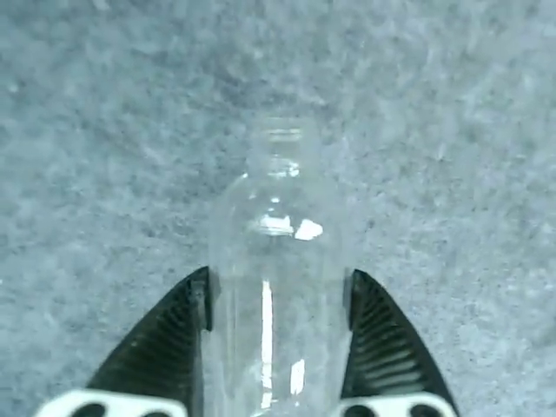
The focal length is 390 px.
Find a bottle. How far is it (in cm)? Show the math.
Position in the image: (281, 336)
Opposite edges: (210, 266), (345, 266)
Apparent size = 345 − 210 = 135 px
Physical size ≈ 4.8 cm
Depth = focal length × physical size ÷ apparent size = 390 × 4.8 ÷ 135 = 13.9 cm
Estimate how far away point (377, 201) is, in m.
0.141
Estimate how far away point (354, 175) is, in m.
0.138
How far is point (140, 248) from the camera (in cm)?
14.3
